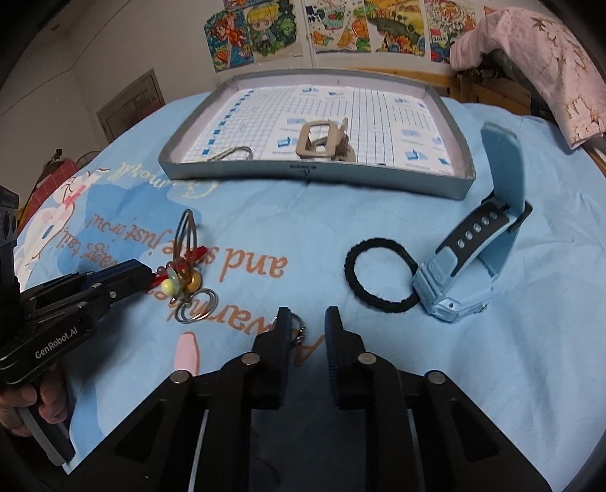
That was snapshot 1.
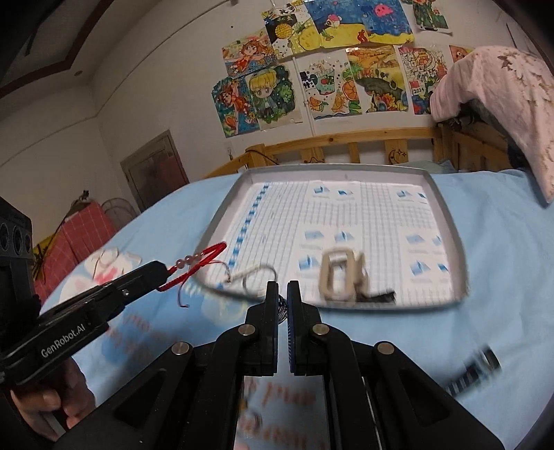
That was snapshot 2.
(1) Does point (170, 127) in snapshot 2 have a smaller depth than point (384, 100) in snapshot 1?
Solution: No
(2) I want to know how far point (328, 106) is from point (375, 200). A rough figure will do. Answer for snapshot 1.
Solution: 19 cm
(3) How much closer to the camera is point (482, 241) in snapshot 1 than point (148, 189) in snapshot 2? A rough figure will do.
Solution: 173 cm
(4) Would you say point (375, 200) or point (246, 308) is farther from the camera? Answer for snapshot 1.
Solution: Point (375, 200)
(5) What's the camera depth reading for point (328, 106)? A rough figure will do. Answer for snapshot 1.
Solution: 28 cm
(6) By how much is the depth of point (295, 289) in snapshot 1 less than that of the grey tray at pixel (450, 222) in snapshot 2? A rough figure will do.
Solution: 8 cm
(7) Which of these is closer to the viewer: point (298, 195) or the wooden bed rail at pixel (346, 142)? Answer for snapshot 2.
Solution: Point (298, 195)
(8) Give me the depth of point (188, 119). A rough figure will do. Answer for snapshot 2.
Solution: 124 cm
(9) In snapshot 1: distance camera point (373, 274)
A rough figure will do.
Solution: 14 cm
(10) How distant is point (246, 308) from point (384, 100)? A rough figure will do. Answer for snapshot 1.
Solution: 35 cm
